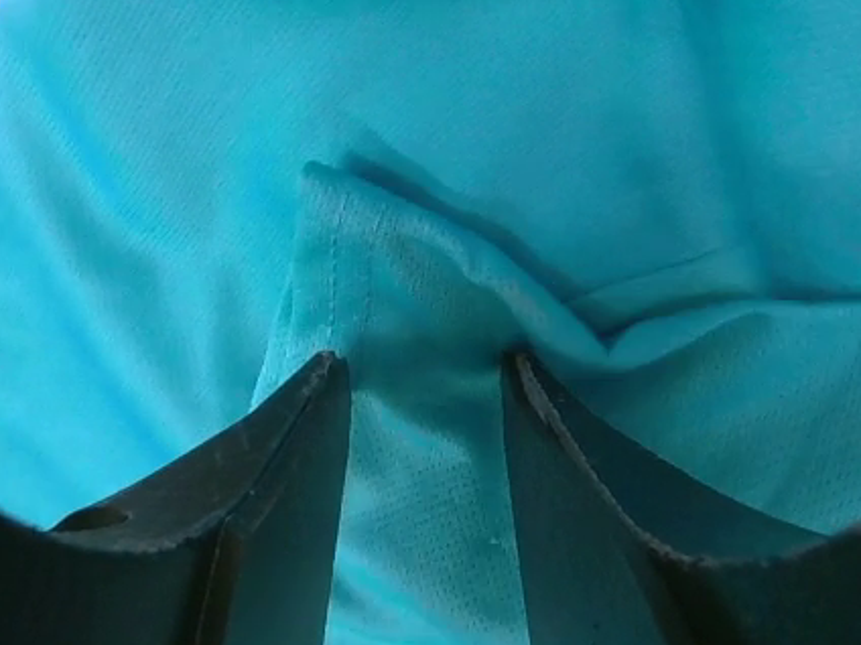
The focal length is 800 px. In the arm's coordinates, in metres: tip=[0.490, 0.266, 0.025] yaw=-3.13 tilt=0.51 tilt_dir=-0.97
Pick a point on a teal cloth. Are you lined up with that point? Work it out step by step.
Teal cloth: at (650, 74)
Where the gripper would land: (423, 360)
Offset right in the picture ≈ 0.035 m
Offset up in the picture ≈ 0.056 m
Picture right, in the arm's axes = (cos(yaw), sin(yaw)) = (cos(-3.13), sin(-3.13)) = (-1.000, -0.012)
Picture up, in the arm's axes = (-sin(yaw), cos(yaw)) = (0.012, -1.000)
Move = offset right × picture right + offset up × picture up = 0.035 × (-1.000, -0.012) + 0.056 × (0.012, -1.000) = (-0.034, -0.056) m
Goal = tip + move = (0.490, 0.266) + (-0.034, -0.056) = (0.456, 0.210) m
Length of the move = √((-0.034)² + (-0.056)²) = 0.066 m
Lined up (within 0.02 m)? 0.066 ≥ 0.02, so no
